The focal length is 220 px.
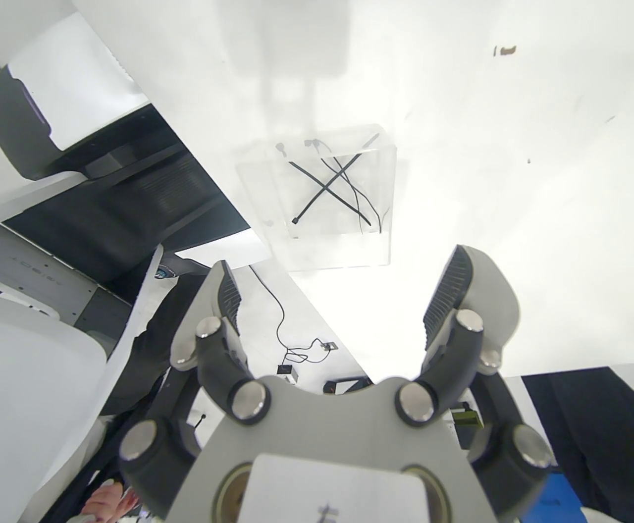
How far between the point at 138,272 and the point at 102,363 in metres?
0.323

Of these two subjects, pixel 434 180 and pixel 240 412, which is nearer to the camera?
pixel 240 412

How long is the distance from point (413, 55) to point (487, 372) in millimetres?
160

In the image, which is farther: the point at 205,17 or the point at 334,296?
the point at 334,296

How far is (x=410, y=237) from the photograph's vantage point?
0.211 m

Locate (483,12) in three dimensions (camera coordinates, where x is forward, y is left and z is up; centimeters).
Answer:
(11.5, -7.7, 12.1)

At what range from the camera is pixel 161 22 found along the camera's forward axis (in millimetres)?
119

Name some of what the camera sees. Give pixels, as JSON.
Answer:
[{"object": "black zip ties", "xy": [325, 187]}, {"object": "clear box", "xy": [342, 252]}]

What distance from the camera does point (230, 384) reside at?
0.212ft

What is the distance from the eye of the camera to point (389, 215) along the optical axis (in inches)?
7.70

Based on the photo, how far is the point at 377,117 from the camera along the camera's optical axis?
0.147 meters

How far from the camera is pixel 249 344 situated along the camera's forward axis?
174.3cm

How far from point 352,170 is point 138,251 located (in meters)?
0.563

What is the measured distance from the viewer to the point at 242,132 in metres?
0.153

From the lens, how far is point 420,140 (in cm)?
15.6

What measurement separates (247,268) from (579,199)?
48.35 inches

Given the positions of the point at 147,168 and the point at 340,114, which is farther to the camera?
the point at 147,168

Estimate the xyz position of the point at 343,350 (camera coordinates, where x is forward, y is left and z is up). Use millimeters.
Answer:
(1750, -60, -844)
